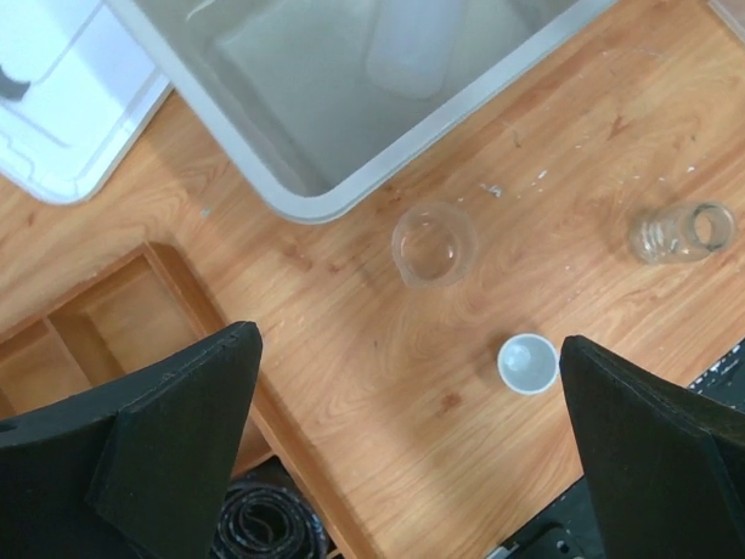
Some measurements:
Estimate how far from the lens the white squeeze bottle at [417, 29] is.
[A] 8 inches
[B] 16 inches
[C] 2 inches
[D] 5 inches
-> [B] 16 inches
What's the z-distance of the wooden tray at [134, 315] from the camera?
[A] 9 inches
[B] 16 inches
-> [B] 16 inches
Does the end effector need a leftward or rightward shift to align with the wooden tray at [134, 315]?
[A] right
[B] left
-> [B] left
